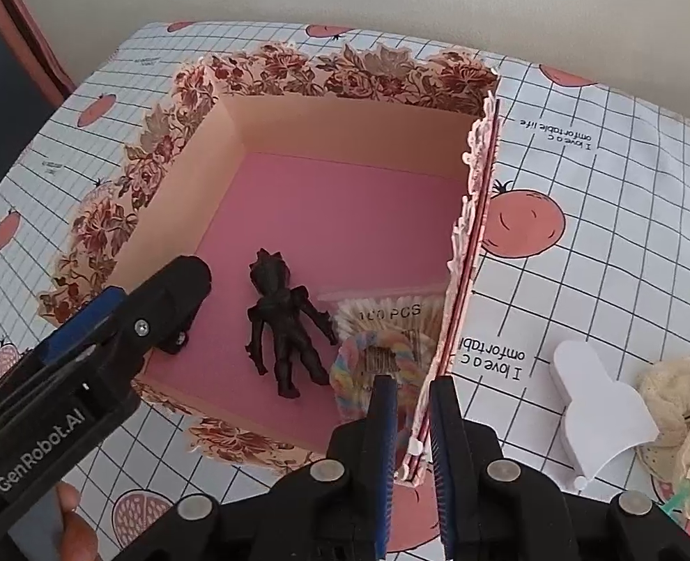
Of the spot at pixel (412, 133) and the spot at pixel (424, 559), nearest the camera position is the spot at pixel (424, 559).
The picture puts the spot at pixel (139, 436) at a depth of 0.288 m.
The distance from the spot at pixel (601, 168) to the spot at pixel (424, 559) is 0.329 m.
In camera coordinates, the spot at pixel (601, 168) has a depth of 0.307 m.
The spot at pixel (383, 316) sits 0.260 m from the camera.
